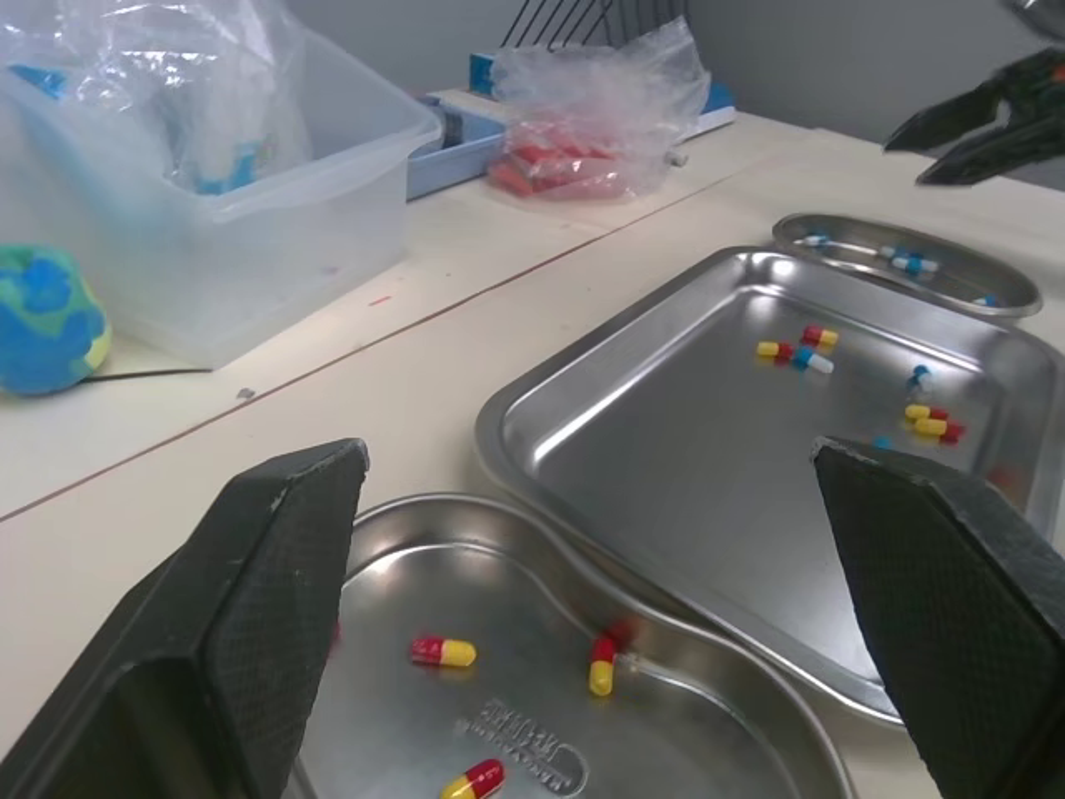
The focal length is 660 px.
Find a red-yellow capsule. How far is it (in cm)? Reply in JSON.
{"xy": [601, 673], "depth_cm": 20.5}
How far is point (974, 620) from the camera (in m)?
0.065
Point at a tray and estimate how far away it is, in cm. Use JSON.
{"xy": [659, 440], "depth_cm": 30.6}
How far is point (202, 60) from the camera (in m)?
0.318
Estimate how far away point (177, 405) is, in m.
0.297
